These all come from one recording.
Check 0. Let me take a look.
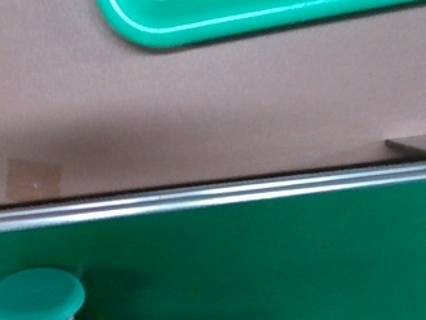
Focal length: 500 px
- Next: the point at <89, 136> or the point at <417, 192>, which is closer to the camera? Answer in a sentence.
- For the point at <89, 136> versus the point at <417, 192>, closer to the camera is the point at <417, 192>.
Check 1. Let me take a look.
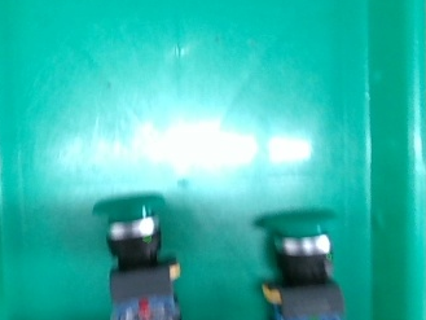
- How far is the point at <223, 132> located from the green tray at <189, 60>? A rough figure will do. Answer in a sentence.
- The Euclidean distance from the point at <223, 132> to the green tray at <189, 60> measures 4 cm.
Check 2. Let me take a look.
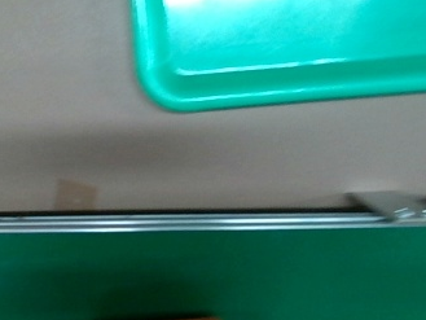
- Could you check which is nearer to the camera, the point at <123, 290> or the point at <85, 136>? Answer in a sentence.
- Between the point at <123, 290> and the point at <85, 136>, the one that comes first in depth is the point at <123, 290>.
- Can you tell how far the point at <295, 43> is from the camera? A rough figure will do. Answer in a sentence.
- From where the picture was taken, the point at <295, 43> is about 34 cm away.
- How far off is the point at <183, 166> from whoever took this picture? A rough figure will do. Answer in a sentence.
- The point at <183, 166> lies at roughly 35 cm from the camera.
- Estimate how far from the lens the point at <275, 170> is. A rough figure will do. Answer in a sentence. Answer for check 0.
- The distance from the camera to the point at <275, 170> is 28 cm.
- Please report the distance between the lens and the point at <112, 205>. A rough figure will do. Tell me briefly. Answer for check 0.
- The depth of the point at <112, 205> is 20 cm.
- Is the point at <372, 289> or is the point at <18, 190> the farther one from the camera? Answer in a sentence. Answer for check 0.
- Depth comparison of the point at <372, 289> and the point at <18, 190>: the farther is the point at <18, 190>.
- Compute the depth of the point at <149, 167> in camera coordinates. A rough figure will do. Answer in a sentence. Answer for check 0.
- Relative to the camera, the point at <149, 167> sits at a depth of 27 cm.
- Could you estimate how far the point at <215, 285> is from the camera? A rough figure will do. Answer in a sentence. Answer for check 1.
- Relative to the camera, the point at <215, 285> sits at a depth of 29 cm.
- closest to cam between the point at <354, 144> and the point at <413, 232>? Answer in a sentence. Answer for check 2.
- Of the point at <354, 144> and the point at <413, 232>, the camera is closer to the point at <413, 232>.
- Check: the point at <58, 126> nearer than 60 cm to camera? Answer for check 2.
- Yes
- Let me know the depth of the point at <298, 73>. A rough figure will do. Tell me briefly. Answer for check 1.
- The camera depth at the point at <298, 73> is 30 cm.
